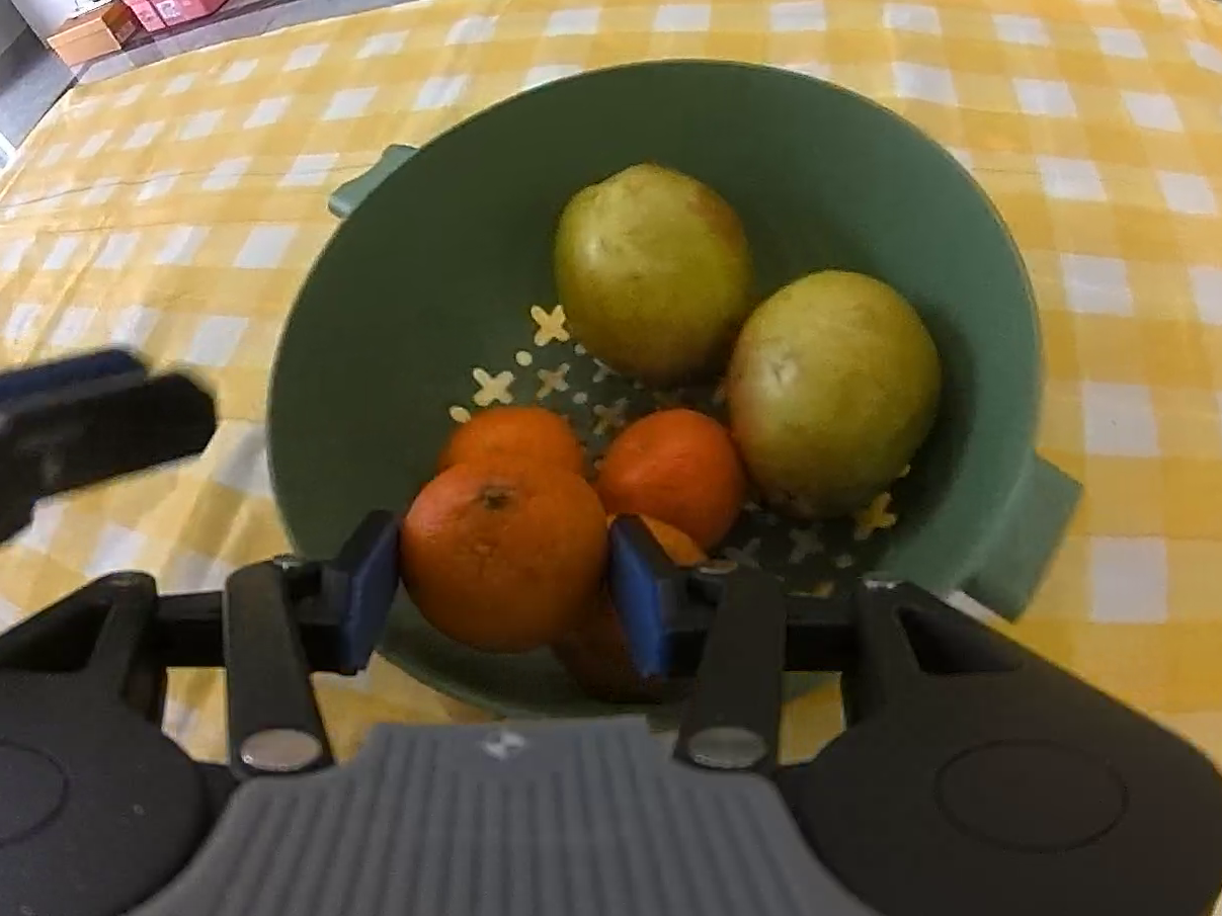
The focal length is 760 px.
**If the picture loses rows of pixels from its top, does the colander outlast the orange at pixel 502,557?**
No

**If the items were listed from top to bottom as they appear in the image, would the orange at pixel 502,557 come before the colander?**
No

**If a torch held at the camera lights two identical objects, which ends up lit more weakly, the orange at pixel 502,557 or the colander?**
The colander

